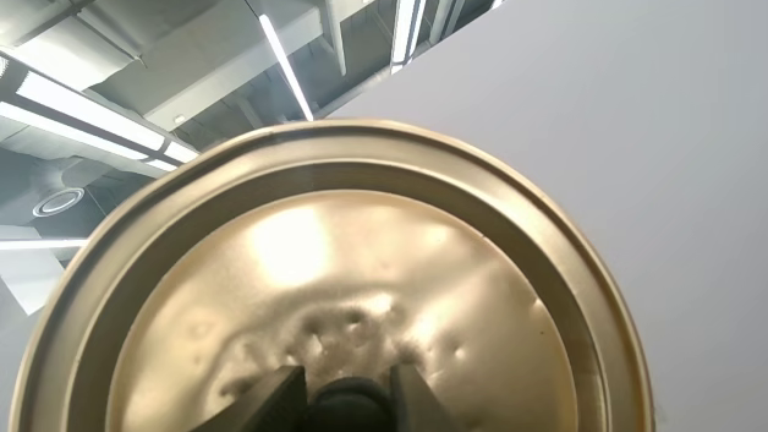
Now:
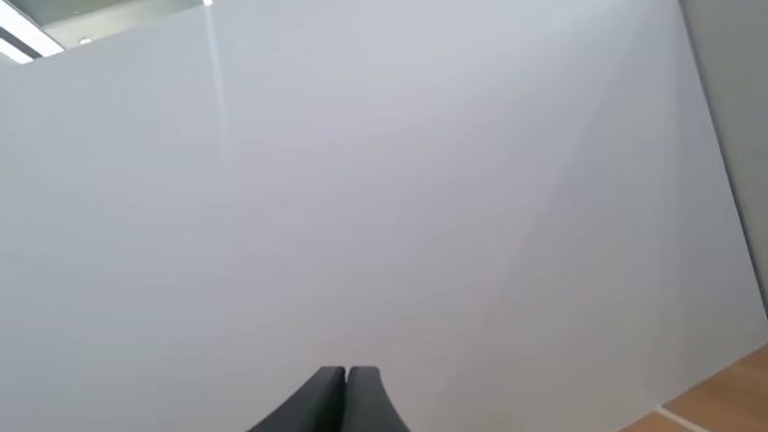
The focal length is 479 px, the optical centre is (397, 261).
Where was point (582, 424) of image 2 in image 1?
out of view
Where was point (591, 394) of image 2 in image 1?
out of view
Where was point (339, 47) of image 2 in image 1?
[514, 132]
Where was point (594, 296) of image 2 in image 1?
out of view
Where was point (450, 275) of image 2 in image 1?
out of view
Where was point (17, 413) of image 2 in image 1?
out of view
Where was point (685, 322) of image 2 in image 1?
out of view
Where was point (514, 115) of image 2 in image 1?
out of view
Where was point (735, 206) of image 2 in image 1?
out of view
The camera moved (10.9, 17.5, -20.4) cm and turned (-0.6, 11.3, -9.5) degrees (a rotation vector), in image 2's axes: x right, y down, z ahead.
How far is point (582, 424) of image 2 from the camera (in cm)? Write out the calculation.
In image 1: out of view, so can't triangulate
Depth ≈ 75.2 cm
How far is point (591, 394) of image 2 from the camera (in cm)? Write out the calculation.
In image 1: out of view, so can't triangulate
Depth ≈ 75.0 cm
